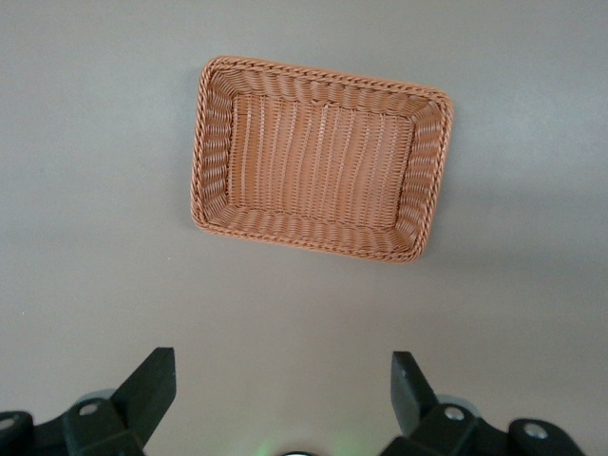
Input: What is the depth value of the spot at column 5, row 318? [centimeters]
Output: 65 centimeters.
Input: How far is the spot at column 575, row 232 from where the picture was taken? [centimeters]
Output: 58 centimeters.
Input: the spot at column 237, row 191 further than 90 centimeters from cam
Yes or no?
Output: No.
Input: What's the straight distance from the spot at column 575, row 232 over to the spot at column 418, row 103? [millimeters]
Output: 334 millimeters.
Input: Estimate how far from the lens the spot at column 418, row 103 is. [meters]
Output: 0.50 meters.
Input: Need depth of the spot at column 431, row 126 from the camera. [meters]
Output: 0.51 meters.
